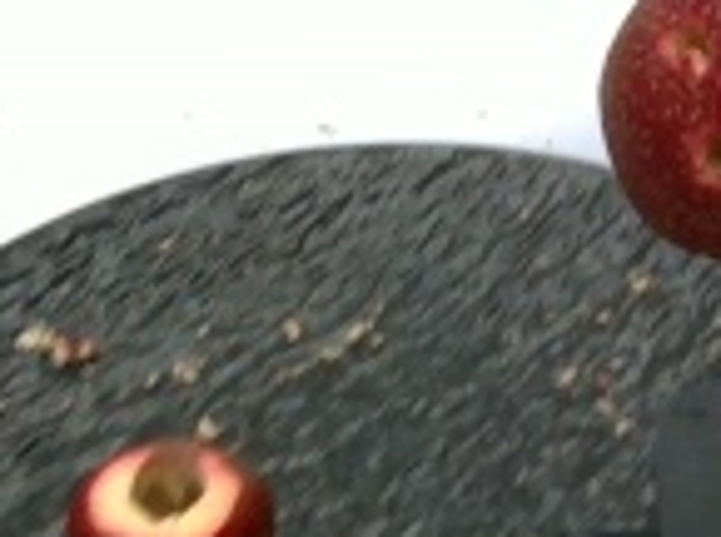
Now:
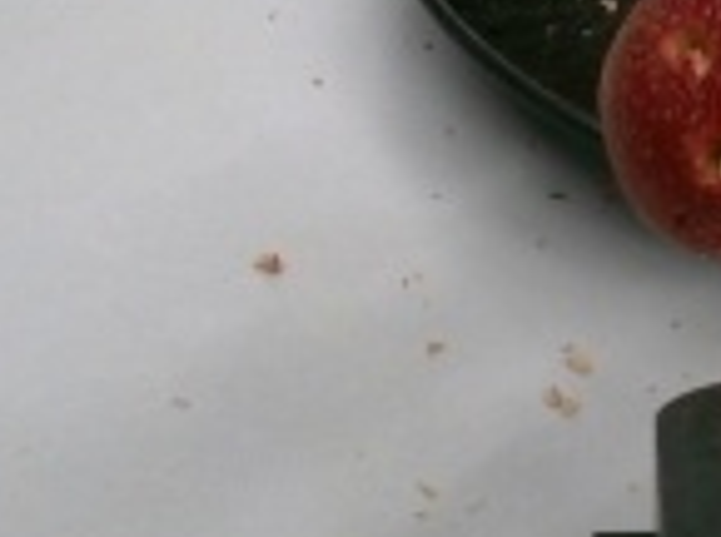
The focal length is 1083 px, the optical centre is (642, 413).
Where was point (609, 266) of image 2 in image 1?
out of view
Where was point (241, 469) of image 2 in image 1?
out of view
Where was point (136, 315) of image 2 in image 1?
out of view
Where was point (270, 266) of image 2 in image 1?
out of view
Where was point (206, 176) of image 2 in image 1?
out of view
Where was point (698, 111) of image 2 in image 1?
moved
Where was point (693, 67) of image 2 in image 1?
moved
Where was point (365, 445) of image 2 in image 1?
out of view
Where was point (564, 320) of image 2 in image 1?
out of view
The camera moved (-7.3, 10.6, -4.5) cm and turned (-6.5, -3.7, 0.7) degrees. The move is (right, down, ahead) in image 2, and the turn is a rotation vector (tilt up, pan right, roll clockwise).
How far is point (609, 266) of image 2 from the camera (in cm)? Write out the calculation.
Same point in image 1: out of view, so can't triangulate
Depth by eye: about 18.3 cm
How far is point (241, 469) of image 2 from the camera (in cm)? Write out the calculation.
Same point in image 1: out of view, so can't triangulate
Depth by eye: about 15.3 cm
